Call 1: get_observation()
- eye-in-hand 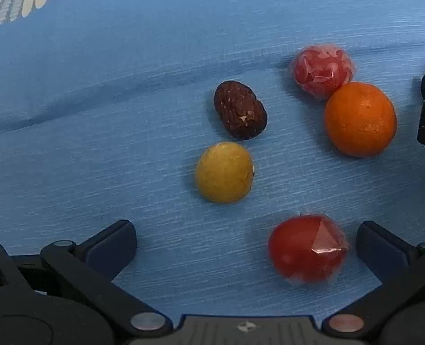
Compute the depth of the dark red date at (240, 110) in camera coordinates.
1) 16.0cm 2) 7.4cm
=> 1
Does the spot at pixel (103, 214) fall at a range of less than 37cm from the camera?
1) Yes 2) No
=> 1
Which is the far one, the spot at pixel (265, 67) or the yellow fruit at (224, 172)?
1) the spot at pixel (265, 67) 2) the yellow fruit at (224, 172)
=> 1
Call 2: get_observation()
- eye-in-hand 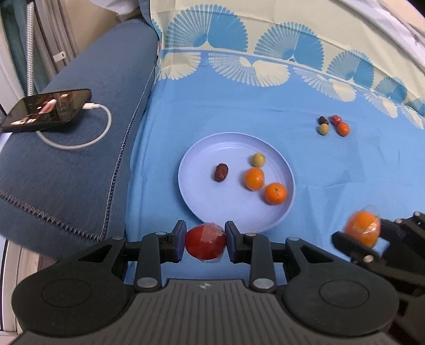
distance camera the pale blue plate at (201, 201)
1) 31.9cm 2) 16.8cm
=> 1
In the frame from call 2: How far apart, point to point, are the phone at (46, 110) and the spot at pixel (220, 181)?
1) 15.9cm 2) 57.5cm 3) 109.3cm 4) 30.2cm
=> 4
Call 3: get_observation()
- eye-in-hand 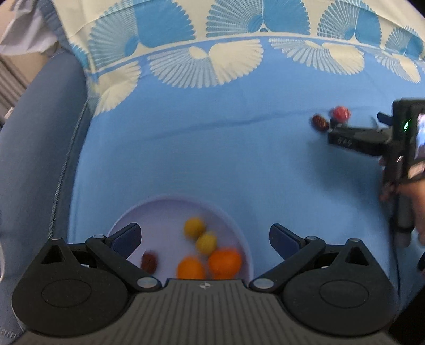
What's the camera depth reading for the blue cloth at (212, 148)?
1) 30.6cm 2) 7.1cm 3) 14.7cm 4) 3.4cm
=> 1
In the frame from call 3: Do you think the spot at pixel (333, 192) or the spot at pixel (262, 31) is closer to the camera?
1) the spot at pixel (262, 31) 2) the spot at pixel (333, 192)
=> 2
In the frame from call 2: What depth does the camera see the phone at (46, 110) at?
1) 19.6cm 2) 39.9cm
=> 1
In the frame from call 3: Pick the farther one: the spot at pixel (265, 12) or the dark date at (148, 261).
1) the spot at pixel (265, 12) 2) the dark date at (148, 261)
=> 1
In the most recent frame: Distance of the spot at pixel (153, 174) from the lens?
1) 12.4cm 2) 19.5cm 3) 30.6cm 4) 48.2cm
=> 3
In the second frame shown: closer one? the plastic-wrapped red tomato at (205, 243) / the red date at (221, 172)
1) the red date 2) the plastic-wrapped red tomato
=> 2
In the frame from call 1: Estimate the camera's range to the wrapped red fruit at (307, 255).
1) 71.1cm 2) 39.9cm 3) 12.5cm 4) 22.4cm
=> 3
